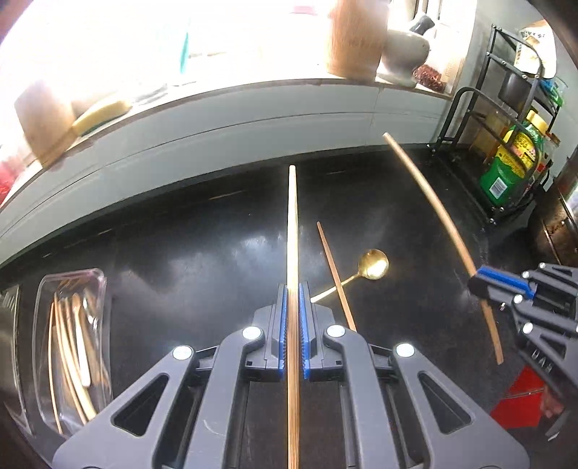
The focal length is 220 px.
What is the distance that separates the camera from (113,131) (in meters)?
0.204

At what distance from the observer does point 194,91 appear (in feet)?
0.737

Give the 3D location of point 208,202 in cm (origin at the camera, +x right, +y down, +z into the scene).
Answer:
(-13.2, -5.1, 34.3)

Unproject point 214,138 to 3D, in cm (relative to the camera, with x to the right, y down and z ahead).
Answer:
(-10.6, -13.6, 28.3)

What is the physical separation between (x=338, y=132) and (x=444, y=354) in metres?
0.379

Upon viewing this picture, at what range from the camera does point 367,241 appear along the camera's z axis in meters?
0.309

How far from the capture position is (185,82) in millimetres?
225

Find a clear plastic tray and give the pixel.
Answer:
(99,284)

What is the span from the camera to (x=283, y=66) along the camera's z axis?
274mm

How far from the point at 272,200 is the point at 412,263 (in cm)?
23.7

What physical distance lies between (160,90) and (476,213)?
618 millimetres

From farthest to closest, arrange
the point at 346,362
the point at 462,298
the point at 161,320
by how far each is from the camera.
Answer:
the point at 462,298 > the point at 161,320 > the point at 346,362

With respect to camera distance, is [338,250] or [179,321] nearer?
[179,321]

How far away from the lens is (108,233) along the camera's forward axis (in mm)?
302

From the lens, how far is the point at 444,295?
260mm

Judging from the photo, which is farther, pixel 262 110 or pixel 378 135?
pixel 378 135

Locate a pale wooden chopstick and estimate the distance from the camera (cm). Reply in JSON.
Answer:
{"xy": [292, 231], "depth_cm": 14.4}

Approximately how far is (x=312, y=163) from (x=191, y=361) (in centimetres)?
35.1

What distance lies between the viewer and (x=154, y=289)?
256mm
